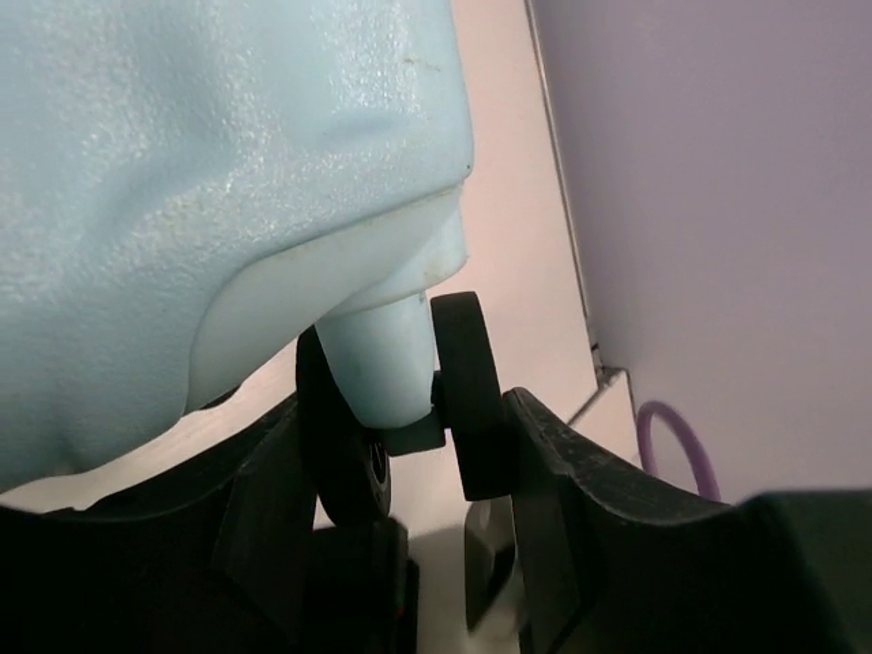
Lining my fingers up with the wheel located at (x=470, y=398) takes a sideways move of 13 millimetres to the right.
